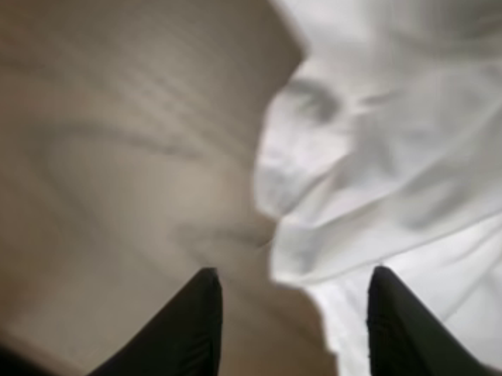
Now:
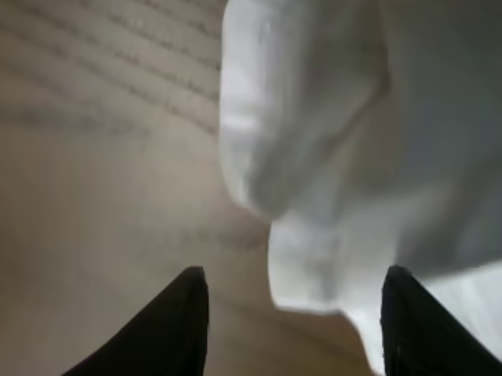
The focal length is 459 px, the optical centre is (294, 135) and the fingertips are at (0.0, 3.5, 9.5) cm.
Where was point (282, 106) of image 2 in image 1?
[294, 155]
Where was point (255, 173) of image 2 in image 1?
[274, 192]
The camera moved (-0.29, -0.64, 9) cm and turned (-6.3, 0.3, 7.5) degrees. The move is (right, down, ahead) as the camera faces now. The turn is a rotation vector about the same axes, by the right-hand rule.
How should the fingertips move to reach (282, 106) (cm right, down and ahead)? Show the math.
Match in image 1: (294, 155)
Lens distortion: small
Corrected for the turn = (294, 155) rotated by (6.3, -0.3, -7.5) degrees = (291, 105)
Disparity in x = 291 - 282 = 9 px, too small to triangulate
Depth by eye ~ 12.9 cm
Right of the camera = (x - centre x) * depth / focal length = (282 - 294) * 12.9 / 459 = -0.3 cm
Down from the camera = (y - centre y) * depth / focal length = (106 - 135) * 12.9 / 459 = -0.8 cm
Offset = (right, down, depth) - fingertips = (-0.3, -0.8, 12.9) - (0.0, 3.5, 9.5) = (-0.3, -4.3, 3.4) cm
Between the fingers? no
